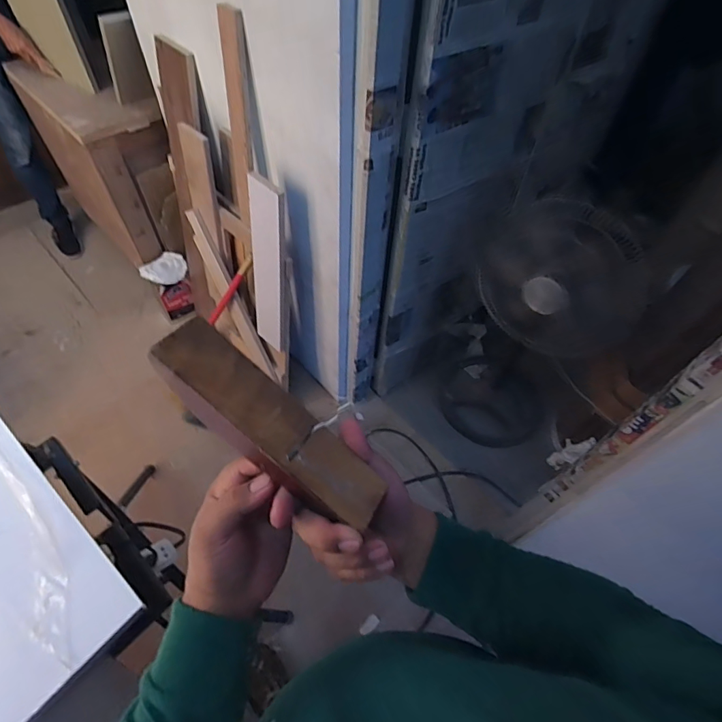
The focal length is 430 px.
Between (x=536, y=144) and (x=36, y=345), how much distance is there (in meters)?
1.962

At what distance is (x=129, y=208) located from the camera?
1.559 meters

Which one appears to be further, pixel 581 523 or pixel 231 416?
pixel 581 523

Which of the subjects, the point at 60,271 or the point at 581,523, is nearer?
the point at 581,523

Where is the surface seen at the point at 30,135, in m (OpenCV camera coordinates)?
(-1.338, -0.916, 1.749)

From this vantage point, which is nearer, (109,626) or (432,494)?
(109,626)

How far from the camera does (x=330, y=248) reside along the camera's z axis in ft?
3.653

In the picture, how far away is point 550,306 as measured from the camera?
1.050 m

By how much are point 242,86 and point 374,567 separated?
1.019 metres

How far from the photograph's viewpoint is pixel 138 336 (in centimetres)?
173.4

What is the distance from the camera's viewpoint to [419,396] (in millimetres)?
1654

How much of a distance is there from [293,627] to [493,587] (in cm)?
108.9

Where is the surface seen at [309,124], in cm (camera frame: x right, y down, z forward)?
(-10.7, -48.9, 89.4)

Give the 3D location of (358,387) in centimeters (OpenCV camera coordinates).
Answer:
(-0.9, 9.5, 157.0)

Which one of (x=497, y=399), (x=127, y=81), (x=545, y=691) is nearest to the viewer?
(x=545, y=691)

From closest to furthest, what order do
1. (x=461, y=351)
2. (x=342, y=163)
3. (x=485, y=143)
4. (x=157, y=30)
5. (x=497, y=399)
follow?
(x=342, y=163) → (x=485, y=143) → (x=157, y=30) → (x=497, y=399) → (x=461, y=351)

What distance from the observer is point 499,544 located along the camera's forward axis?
0.400m

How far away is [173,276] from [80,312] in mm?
548

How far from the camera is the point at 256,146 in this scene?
1.065 meters

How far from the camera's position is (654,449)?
0.742 metres

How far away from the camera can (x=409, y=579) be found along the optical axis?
385 mm

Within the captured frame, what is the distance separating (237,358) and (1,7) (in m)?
1.920

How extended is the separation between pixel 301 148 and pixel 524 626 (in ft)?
3.145
